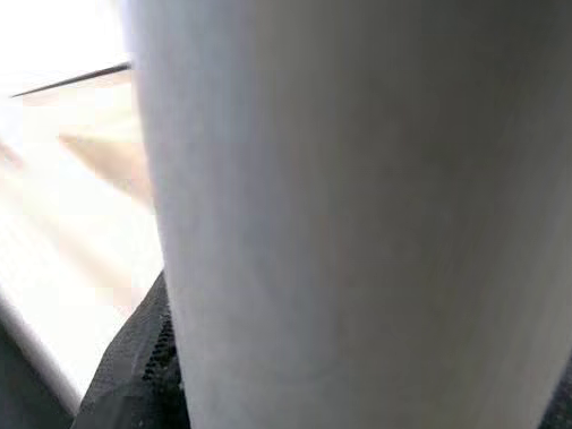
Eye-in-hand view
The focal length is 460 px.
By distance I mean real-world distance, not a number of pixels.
how far away is point (297, 223) from point (346, 146) 0.009 m
How far are point (428, 314) and point (259, 140) from each other? 0.024 m
Please compute the straight-line distance between point (295, 8) and point (534, 222). 0.030 m
